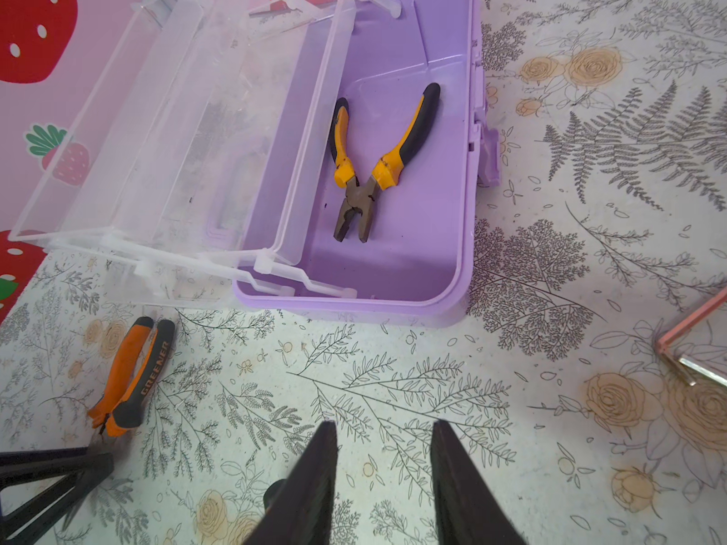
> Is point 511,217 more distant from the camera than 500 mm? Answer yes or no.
no
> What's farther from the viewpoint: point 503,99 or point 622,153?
point 503,99
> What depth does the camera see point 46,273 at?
465 mm
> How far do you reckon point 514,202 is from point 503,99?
99 mm
